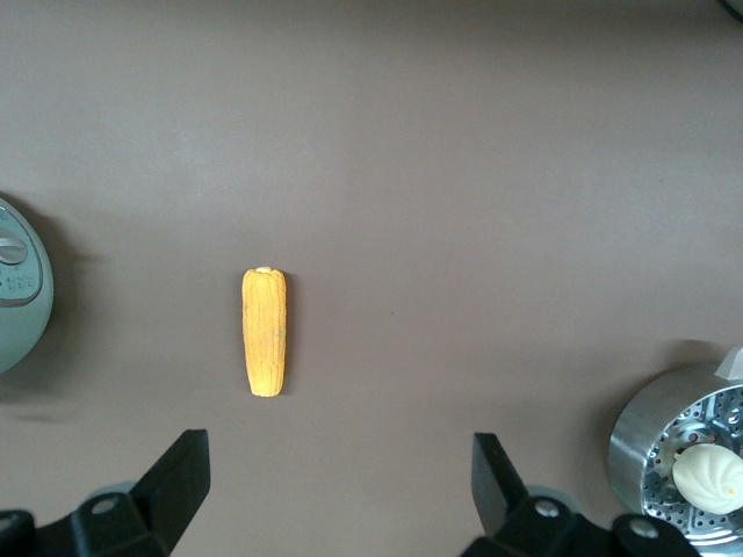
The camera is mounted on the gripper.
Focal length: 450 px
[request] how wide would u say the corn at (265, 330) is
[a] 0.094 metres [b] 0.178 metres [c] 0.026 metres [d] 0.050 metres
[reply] d
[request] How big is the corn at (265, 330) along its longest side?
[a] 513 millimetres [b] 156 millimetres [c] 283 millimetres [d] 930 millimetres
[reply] b
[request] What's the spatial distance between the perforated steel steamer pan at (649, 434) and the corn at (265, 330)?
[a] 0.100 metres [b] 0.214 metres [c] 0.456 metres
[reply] c
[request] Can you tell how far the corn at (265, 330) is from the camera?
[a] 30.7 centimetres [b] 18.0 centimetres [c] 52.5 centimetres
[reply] c
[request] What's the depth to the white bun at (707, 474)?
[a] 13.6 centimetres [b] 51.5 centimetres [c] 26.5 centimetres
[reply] b
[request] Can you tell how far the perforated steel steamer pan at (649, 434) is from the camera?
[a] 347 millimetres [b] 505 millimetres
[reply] b
